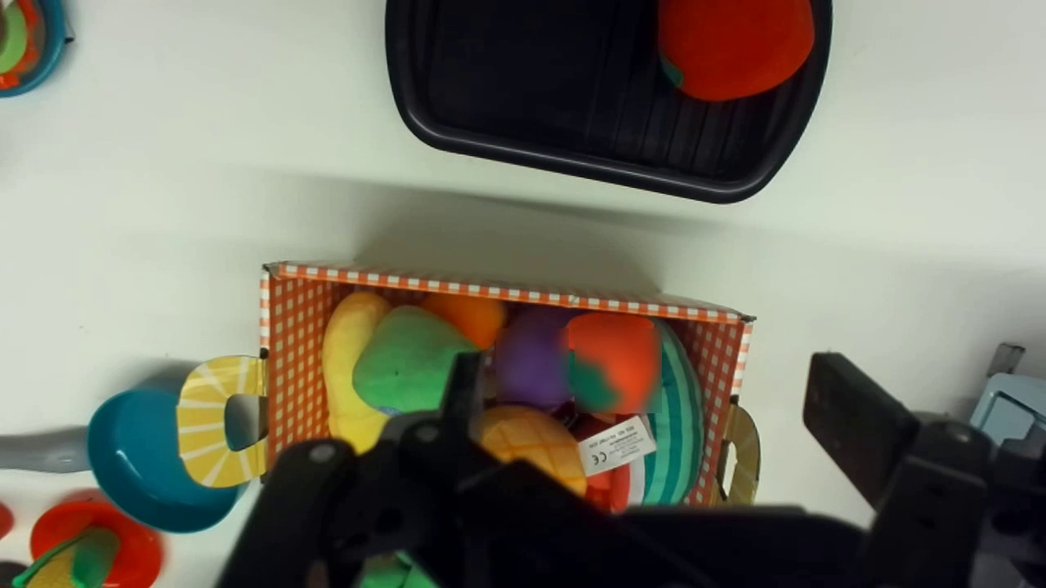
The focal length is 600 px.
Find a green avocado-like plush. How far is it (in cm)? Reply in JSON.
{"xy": [401, 372], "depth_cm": 31.9}
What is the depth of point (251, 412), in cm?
35.4
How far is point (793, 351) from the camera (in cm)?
44.3
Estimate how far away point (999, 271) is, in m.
0.425
